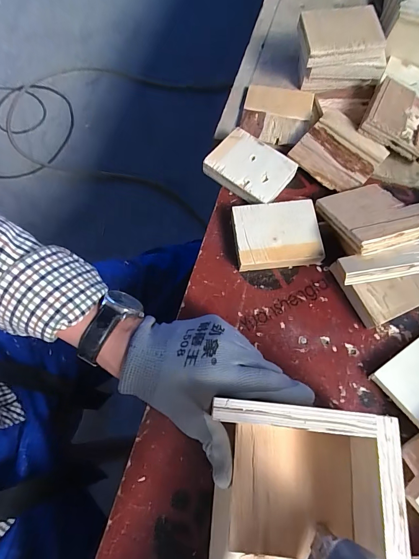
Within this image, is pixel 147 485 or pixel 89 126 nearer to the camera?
pixel 147 485

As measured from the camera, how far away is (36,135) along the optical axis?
110.7 centimetres

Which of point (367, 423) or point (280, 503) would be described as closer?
point (367, 423)

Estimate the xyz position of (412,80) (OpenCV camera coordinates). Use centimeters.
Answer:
(26.9, -26.3, 42.3)

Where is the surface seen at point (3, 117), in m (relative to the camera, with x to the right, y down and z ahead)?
(-0.718, -0.566, 1.117)

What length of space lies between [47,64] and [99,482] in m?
1.34

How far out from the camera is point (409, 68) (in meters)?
0.42

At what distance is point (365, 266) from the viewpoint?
29.8cm

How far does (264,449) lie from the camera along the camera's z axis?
254 mm

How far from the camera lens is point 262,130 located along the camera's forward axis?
0.41m

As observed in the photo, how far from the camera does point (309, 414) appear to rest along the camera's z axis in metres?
0.22

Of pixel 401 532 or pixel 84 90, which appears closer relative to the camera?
pixel 401 532

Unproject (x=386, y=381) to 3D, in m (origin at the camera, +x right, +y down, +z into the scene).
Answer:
(0.167, 0.097, 0.302)

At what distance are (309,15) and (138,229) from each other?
2.830 feet

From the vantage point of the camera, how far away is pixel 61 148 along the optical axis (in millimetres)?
1089

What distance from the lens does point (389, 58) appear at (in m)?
0.43

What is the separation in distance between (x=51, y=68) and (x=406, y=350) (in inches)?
55.44

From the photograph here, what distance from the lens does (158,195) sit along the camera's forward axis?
3.466ft

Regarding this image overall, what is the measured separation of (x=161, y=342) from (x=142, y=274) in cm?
22.7

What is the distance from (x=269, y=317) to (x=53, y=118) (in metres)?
1.14

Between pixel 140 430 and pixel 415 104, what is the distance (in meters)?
0.48

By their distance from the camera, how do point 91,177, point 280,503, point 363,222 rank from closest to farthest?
1. point 280,503
2. point 363,222
3. point 91,177

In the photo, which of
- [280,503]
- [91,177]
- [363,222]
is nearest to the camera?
[280,503]
